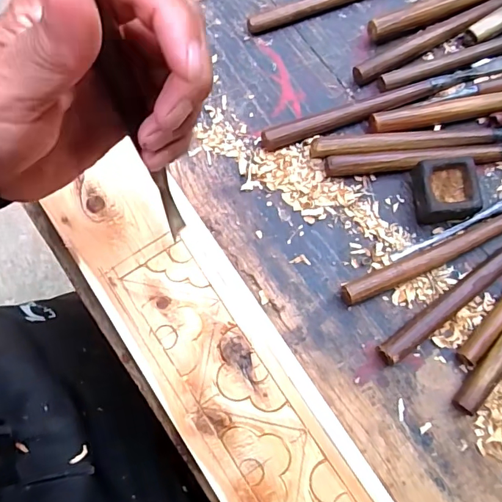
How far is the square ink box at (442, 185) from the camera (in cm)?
38.3
